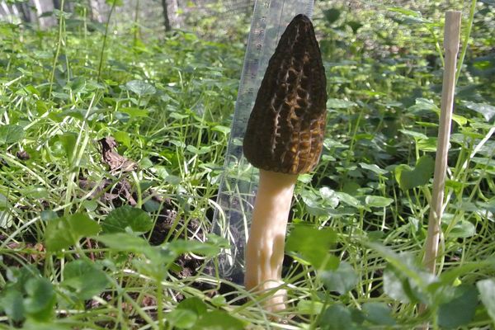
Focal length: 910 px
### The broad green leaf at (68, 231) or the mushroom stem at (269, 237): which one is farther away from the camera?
the mushroom stem

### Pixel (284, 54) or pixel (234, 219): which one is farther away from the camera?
pixel (234, 219)

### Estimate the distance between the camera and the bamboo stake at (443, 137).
54.5 cm

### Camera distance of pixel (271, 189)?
61.7 cm

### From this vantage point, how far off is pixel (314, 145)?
60.9 cm

